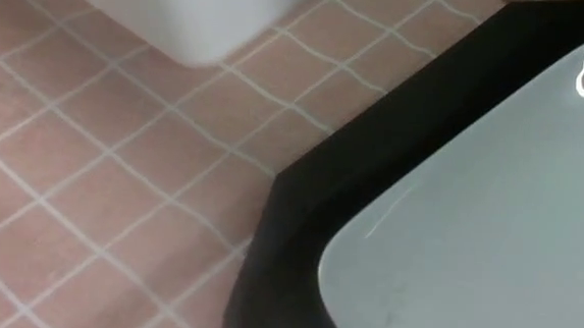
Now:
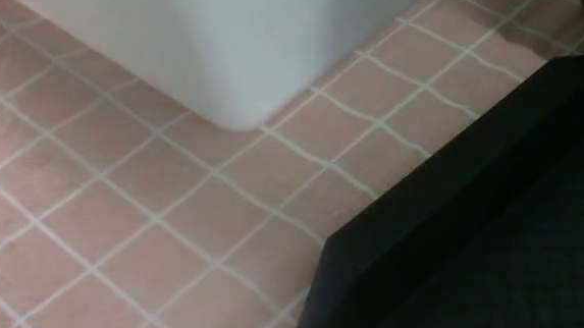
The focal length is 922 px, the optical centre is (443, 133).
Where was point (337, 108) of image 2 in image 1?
[301, 49]
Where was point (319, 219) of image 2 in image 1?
[274, 156]
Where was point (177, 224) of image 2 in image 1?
[130, 158]
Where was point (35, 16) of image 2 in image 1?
out of view
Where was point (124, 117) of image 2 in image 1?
[79, 47]
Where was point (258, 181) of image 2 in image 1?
[215, 118]
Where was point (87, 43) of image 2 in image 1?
out of view
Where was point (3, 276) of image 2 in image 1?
out of view
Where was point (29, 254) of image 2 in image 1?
out of view
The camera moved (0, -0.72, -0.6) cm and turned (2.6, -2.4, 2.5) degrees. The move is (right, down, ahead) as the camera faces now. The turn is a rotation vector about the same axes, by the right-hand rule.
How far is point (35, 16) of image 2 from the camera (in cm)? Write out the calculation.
Match in image 1: out of view, so can't triangulate
Depth by eye ≈ 60.9 cm
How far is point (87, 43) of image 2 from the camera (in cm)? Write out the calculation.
Match in image 1: out of view, so can't triangulate
Depth by eye ≈ 58.4 cm
